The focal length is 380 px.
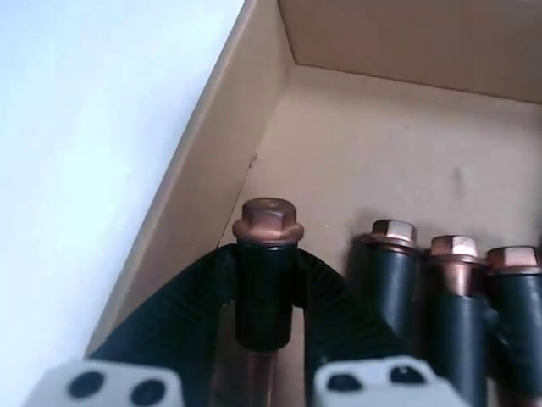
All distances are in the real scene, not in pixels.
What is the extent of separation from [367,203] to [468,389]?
7.4cm

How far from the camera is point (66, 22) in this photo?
9.53 inches

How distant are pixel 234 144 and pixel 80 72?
0.13 metres

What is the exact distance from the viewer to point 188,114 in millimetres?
196

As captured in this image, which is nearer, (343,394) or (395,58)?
(343,394)

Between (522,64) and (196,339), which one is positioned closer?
(196,339)

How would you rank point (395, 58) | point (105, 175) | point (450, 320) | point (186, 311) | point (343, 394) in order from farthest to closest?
point (105, 175), point (395, 58), point (450, 320), point (186, 311), point (343, 394)

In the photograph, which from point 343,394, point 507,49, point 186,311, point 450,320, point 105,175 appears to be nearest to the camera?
point 343,394

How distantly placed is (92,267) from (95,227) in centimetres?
1.9

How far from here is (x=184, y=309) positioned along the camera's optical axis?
100mm

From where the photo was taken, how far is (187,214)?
0.14m

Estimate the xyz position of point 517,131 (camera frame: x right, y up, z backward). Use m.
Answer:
(0.097, 0.030, -0.156)

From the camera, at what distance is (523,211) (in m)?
0.14

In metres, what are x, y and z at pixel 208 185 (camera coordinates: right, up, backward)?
(-0.027, 0.007, -0.149)

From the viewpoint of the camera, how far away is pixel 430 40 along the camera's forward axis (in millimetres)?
151

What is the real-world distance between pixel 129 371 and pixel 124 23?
21.9 centimetres

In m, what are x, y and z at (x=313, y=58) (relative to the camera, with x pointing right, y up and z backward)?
(0.017, 0.069, -0.181)

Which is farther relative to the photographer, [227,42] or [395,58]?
[395,58]

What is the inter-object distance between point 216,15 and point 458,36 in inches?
5.29

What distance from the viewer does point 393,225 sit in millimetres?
137

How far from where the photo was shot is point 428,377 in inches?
3.02

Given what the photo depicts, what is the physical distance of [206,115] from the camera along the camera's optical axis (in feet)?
0.45

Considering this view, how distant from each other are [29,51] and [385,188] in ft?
0.77
